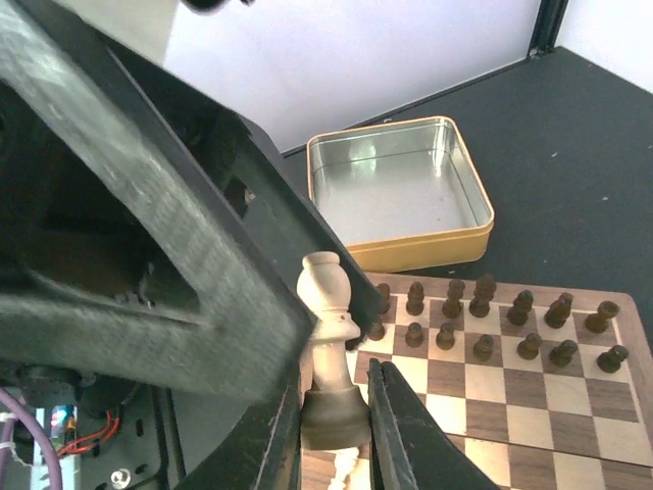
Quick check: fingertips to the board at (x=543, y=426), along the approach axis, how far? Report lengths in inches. 5.6 in
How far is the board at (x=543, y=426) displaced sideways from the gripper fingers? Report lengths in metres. 0.162 m right
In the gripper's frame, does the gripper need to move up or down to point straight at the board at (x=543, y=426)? down
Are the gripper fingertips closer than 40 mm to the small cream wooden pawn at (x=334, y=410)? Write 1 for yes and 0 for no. 1
